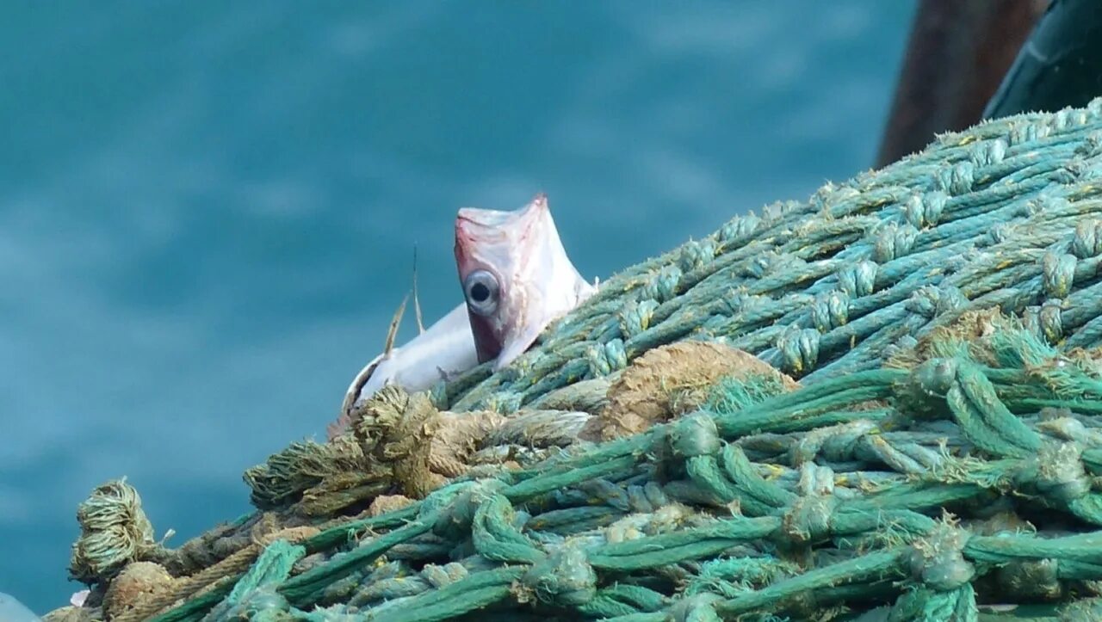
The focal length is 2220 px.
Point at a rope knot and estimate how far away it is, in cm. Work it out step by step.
Location: (109, 532)
Opposite edges: (87, 582), (129, 484)
Apparent size = sqrt((129 - 87)^2 + (582 - 484)^2) = 107 px
Real size ≈ 7.5 cm
Distance = focal length * real size / apparent size = 2220 * 7.5 / 107 = 155.6 cm
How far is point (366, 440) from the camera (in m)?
1.485
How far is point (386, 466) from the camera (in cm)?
147.7
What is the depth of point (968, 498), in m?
1.228
